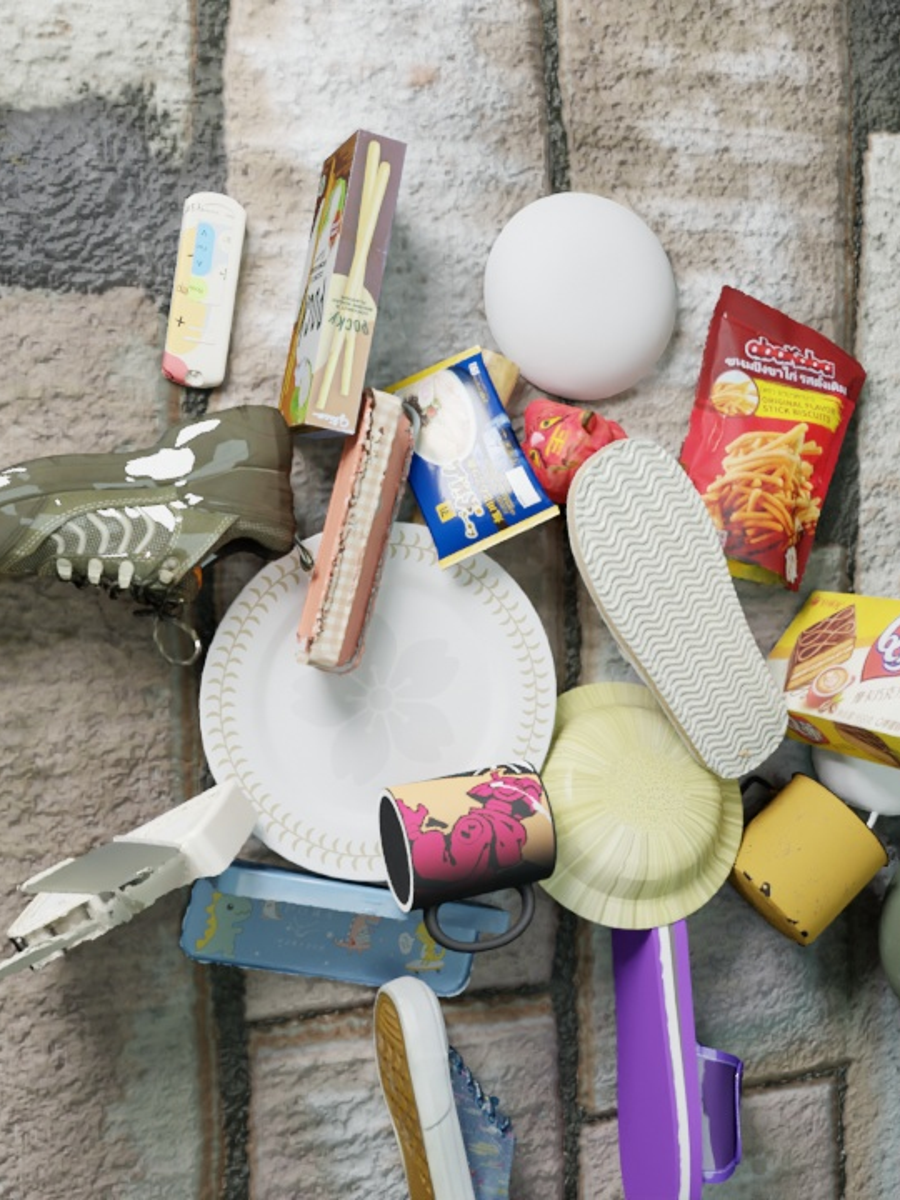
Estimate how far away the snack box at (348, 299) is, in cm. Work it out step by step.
Endpoints: (372, 131), (313, 432)
True span ≈ 19.9 cm
Span in the image = √((372 − 313)² + (432 − 131)²) = 307 px
Focal length ≈ 1530 px
Distance = focal length × true span / span in the image = 1530 × 19.9 / 307 = 99.2 cm
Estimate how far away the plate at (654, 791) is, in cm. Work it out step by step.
Endpoints: (638, 684), (638, 931)
True span ≈ 17.8 cm
Span in the image = 931 − 684 = 247 px
Distance = focal length × true span / span in the image = 1530 × 17.8 / 247 = 110.3 cm
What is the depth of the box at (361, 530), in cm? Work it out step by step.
Endpoints: (392, 393), (320, 669)
True span ≈ 18.4 cm
Span in the image = √((392 − 320)² + (669 − 393)²) = 285 px
Distance = focal length × true span / span in the image = 1530 × 18.4 / 285 = 98.8 cm
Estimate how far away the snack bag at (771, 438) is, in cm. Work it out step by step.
Endpoints: (808, 327), (732, 575)
True span ≈ 19.9 cm
Span in the image = √((808 − 732)² + (575 − 327)²) = 259 px
Distance = focal length × true span / span in the image = 1530 × 19.9 / 259 = 117.6 cm
